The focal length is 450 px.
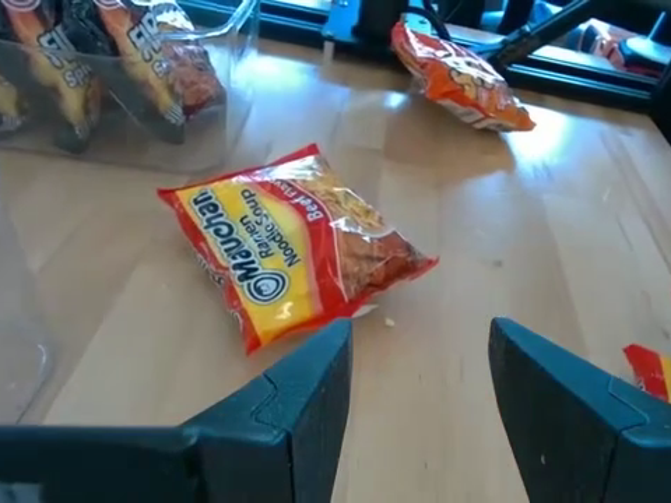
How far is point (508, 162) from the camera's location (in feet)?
1.36

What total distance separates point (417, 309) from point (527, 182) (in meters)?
0.19

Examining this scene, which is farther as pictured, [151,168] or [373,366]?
[151,168]

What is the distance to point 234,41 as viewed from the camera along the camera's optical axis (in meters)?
0.31

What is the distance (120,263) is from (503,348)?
0.829 feet

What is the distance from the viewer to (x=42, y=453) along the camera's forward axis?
3.8 cm

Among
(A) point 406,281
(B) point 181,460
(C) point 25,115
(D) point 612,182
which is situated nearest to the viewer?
(B) point 181,460

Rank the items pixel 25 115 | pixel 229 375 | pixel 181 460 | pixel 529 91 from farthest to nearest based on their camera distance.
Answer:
pixel 529 91 > pixel 25 115 > pixel 229 375 > pixel 181 460

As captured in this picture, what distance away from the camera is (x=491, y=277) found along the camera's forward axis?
0.31 meters

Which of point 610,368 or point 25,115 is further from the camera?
point 25,115

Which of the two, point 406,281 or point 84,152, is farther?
point 84,152

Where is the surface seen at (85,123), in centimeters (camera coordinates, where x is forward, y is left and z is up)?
(33.6, 17.5, 9.0)

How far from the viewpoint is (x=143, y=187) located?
1.093ft

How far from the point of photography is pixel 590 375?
0.233ft

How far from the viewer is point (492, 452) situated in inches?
8.79

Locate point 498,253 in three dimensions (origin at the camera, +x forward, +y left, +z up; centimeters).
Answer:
(32.5, -12.1, -0.2)

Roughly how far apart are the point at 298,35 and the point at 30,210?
0.35 meters

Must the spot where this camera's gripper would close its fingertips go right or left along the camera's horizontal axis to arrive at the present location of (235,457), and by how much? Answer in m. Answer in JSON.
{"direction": "left", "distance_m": 0.030}

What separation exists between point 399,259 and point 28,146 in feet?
0.93

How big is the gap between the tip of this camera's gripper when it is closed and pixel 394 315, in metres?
0.17

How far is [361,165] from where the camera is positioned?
1.254 ft

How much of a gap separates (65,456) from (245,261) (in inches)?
8.63

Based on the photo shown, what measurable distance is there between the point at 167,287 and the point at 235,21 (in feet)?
0.58

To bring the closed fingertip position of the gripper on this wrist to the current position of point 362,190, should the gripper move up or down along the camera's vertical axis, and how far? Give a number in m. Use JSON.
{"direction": "up", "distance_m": 0.068}

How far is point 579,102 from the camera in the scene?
533 mm

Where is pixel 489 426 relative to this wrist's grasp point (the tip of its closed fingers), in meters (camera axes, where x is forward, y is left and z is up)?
(0.124, -0.062, -0.073)

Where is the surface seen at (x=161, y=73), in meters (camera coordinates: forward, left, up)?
(0.316, 0.116, 0.120)
